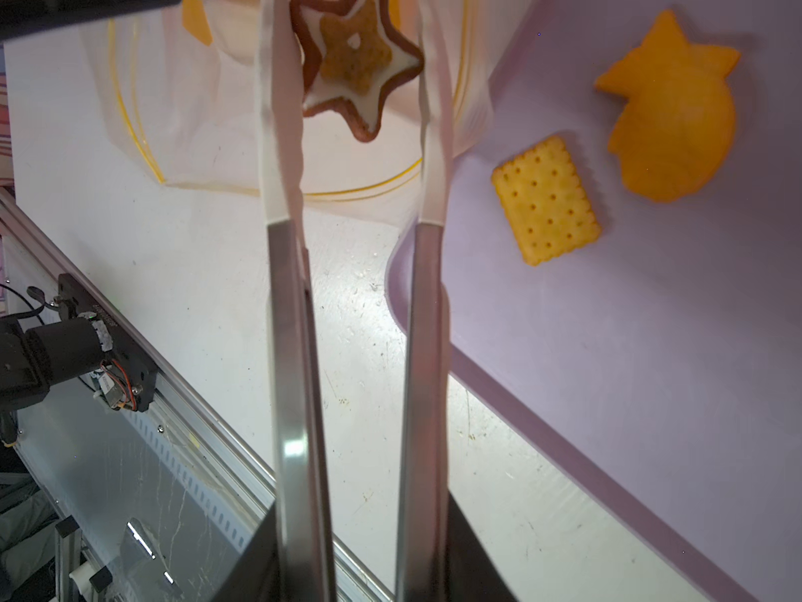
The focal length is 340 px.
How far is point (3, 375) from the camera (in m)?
0.315
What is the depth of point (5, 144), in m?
0.479
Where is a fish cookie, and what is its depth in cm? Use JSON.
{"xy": [673, 120], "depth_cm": 12.9}
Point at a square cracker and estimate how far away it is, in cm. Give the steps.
Location: (547, 200)
Endpoints: (523, 152), (566, 253)
Apparent size = √((566 - 523)² + (253 - 152)²) = 110 px
Real size ≈ 4.9 cm
Distance from the camera = focal length × real size / apparent size = 340 × 4.9 / 110 = 15.1 cm
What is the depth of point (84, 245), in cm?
40.1
